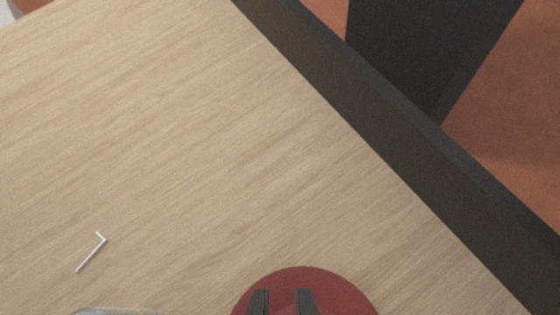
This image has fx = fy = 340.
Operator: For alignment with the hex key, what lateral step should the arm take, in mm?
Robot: I'd say 260 millimeters left.
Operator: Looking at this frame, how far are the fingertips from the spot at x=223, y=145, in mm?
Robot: I estimate 394 millimeters.
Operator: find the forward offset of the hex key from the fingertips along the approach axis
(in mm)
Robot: About 284 millimeters along the axis.
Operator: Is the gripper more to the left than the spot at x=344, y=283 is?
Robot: yes
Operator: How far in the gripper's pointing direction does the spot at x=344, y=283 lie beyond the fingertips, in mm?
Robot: I'd say 219 millimeters.
